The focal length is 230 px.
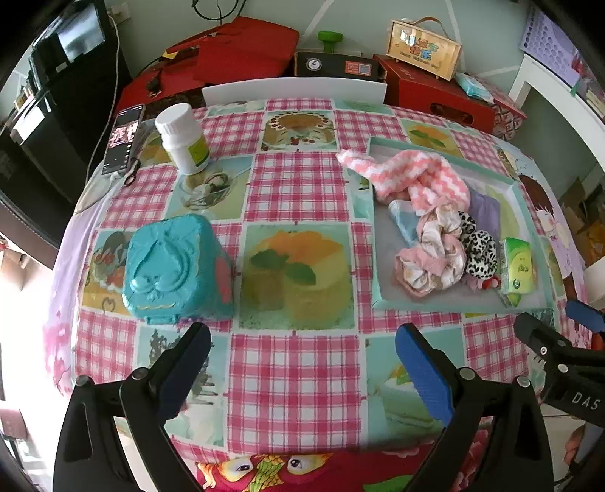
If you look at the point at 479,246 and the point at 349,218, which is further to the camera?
the point at 349,218

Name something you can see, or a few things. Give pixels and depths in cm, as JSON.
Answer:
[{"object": "teal embossed box", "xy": [174, 263], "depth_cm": 14.7}, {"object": "pale blue cloth", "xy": [402, 223], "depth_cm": 22.6}, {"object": "tabletop", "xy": [294, 363], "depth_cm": 19.9}]

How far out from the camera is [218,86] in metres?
0.381

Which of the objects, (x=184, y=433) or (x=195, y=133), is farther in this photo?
(x=195, y=133)

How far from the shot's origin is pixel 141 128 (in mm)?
364

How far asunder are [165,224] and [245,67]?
0.421 meters

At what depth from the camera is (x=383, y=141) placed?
0.285m

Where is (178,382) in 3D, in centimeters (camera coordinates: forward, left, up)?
(7.0, 4.7, -4.6)

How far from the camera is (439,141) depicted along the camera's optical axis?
333 millimetres

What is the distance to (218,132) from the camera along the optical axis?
0.340m

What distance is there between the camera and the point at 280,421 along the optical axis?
0.172 metres

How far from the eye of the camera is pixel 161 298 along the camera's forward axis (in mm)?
140

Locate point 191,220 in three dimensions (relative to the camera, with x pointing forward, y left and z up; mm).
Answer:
(163, 85, 31)

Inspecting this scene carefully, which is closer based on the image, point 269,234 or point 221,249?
point 221,249

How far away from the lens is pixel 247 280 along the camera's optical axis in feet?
0.770

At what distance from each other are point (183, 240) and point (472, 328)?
298mm

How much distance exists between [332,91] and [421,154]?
297mm

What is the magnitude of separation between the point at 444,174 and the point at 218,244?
0.267 metres
